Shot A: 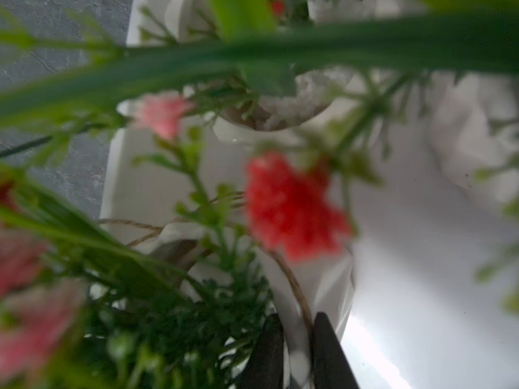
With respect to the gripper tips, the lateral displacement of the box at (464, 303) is 0.09 m to the right.
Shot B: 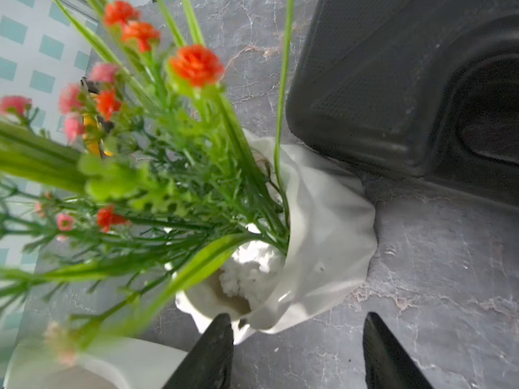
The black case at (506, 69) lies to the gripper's right.
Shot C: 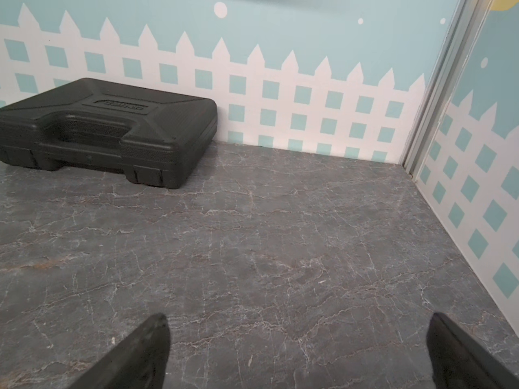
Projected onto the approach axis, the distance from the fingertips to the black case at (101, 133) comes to 0.29 m.
